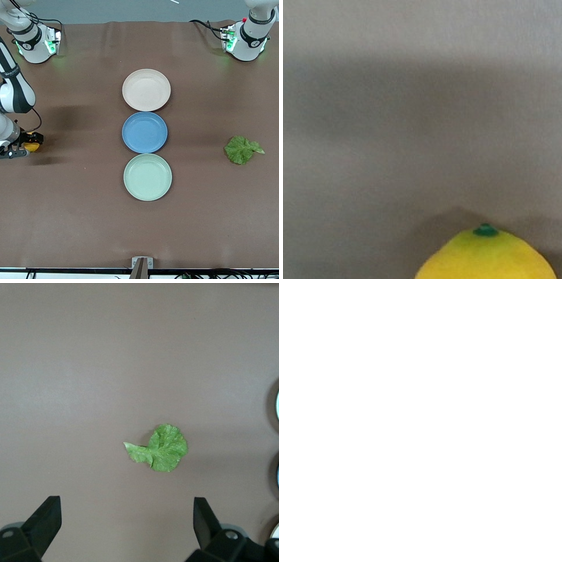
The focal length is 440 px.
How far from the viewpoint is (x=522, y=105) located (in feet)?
0.569

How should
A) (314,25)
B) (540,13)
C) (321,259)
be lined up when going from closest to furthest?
(540,13)
(314,25)
(321,259)

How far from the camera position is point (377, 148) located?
190 mm

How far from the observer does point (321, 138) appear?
0.637ft

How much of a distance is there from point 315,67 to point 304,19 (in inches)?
0.74

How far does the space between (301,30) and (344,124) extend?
4.1cm

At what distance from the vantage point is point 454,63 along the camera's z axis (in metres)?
0.176

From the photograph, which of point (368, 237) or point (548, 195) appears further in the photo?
point (368, 237)

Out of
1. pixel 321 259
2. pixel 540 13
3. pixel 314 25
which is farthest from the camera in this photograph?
pixel 321 259

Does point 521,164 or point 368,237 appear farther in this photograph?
point 368,237

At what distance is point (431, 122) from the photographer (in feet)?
0.600

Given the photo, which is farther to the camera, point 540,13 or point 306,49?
point 306,49

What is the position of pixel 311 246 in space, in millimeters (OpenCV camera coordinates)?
(-49, 48, 206)

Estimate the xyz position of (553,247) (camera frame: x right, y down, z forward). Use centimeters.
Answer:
(5.6, 4.7, 18.2)

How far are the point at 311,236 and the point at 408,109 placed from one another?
0.073 meters

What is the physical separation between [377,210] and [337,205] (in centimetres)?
1.8

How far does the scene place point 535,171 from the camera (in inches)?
6.98

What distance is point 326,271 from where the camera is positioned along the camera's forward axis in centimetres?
20.7

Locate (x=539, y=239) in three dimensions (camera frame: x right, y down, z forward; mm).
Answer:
(50, 43, 183)

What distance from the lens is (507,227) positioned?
0.185 meters

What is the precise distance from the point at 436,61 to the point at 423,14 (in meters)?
0.019

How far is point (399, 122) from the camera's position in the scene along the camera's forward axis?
7.31 inches
